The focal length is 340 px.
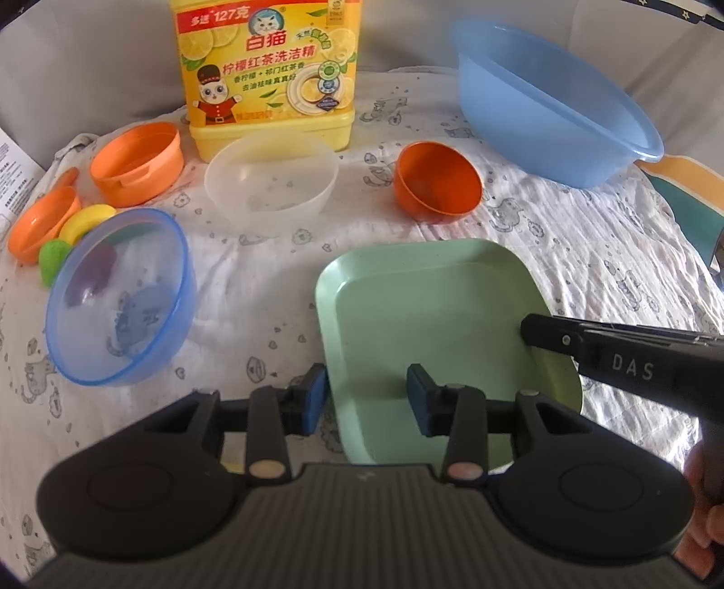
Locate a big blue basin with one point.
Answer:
[552,118]

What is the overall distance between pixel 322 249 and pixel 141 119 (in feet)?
1.167

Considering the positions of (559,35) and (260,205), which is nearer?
(260,205)

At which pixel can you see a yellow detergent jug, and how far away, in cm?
(266, 73), 20.9 cm

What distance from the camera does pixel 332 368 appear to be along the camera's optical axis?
0.161 m

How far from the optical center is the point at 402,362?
172 mm

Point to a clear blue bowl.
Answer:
(117, 299)

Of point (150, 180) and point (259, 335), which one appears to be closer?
point (259, 335)

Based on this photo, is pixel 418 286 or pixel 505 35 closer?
pixel 418 286

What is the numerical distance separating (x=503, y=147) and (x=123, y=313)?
0.355m

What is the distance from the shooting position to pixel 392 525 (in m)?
0.046

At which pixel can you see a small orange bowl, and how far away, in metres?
[437, 188], 0.246 metres

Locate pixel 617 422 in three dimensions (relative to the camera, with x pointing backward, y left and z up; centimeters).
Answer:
(-16.1, -16.5, -8.6)

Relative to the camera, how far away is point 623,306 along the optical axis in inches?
8.46

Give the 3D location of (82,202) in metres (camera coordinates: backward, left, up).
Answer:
(-0.230, 0.273, 0.085)

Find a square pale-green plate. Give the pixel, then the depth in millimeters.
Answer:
(434, 326), 185 millimeters

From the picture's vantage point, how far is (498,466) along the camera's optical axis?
14.4cm

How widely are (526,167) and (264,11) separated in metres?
0.273

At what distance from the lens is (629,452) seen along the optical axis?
0.052 m

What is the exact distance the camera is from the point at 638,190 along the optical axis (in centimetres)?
32.0

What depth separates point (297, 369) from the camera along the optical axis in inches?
6.75

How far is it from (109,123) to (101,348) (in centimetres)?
35.8

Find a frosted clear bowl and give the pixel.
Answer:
(272, 181)
